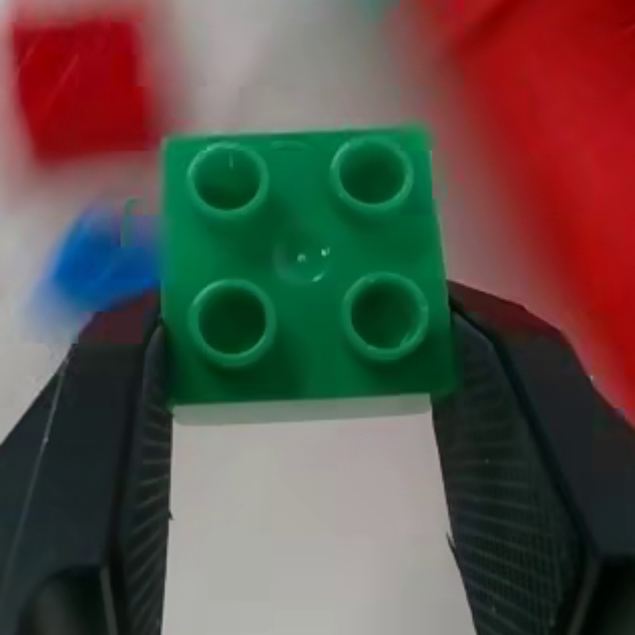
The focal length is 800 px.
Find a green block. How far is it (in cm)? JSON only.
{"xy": [310, 274], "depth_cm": 8.7}
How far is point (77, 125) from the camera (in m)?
0.155
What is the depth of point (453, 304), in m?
0.087
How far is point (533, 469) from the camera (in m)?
0.063
